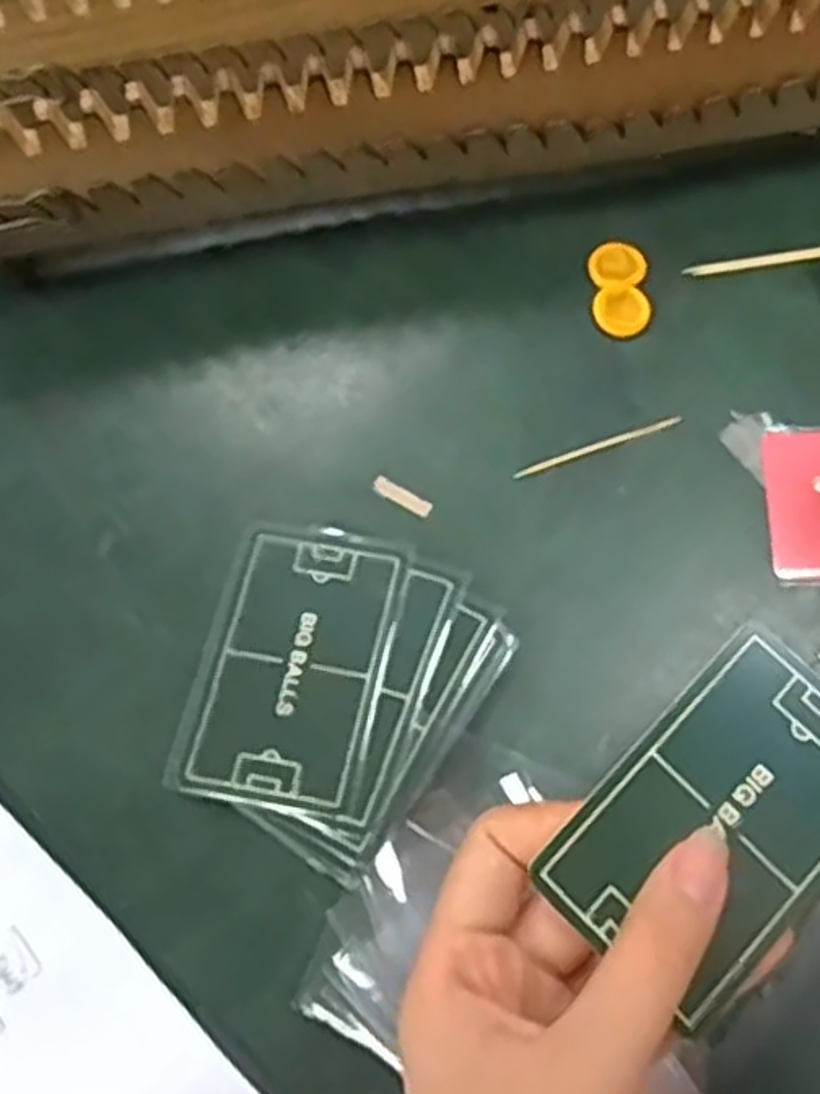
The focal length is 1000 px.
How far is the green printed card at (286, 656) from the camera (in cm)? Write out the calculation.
Opposite edges: (320, 531), (253, 806)
Physical span ≈ 8.9 cm
Span in pixels = √((320 − 253)² + (806 − 531)²) = 283 px
Distance = focal length × physical span / span in pixels = 1000 × 8.9 / 283 = 31.4 cm
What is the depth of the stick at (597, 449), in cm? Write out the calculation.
Opposite edges: (513, 477), (682, 418)
Physical span ≈ 6.3 cm
Span in pixels = √((682 − 513)² + (477 − 418)²) = 179 px
Distance = focal length × physical span / span in pixels = 1000 × 6.3 / 179 = 35.2 cm
